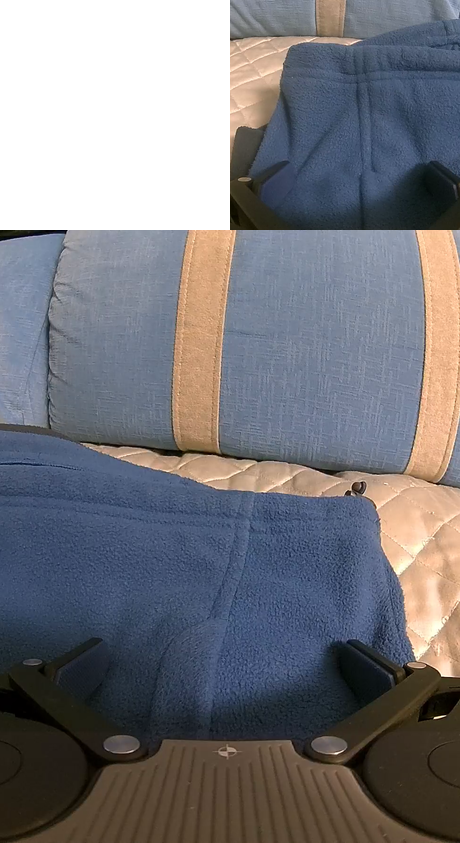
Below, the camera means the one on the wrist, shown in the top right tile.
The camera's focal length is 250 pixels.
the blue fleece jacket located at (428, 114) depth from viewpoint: 5.8 in
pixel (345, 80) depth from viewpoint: 6.4 in
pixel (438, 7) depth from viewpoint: 11.3 in
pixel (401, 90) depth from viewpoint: 6.1 in
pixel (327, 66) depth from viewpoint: 6.4 in
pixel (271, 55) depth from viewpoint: 12.4 in
